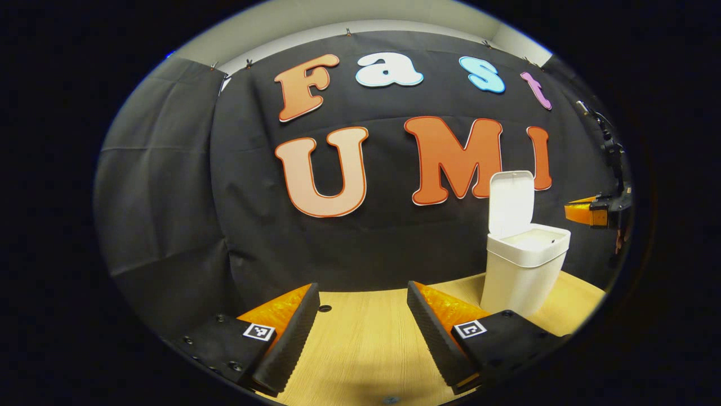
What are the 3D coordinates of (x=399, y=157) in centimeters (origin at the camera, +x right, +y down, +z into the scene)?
(12.2, -18.0, 54.6)

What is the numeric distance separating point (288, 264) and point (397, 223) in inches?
19.06

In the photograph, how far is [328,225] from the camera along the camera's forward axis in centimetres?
62.8

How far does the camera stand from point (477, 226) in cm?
54.5

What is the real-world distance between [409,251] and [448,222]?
0.176 meters

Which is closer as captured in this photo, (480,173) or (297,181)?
(480,173)

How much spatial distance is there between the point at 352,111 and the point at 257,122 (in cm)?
45.1

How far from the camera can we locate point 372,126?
0.543 m

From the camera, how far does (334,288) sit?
2.204 ft

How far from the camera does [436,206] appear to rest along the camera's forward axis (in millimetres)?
553

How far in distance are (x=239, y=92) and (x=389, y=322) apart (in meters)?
1.343

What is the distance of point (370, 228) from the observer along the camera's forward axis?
60.1 centimetres

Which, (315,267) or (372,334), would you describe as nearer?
(372,334)

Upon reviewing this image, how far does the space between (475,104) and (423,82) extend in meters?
0.213

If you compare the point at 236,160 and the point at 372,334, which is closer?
the point at 372,334

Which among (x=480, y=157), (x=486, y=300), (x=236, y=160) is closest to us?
(x=486, y=300)

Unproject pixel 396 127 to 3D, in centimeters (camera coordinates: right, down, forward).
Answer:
(11.6, -29.8, 52.9)

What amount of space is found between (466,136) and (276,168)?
0.713 meters

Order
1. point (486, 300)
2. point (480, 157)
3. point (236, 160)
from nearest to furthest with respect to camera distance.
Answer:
point (486, 300), point (480, 157), point (236, 160)

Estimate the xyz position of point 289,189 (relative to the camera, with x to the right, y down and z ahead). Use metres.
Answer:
(-0.266, -0.075, 0.631)

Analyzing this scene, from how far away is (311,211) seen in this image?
0.625 m

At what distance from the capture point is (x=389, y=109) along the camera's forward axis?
522mm

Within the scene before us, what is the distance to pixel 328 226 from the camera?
628 millimetres
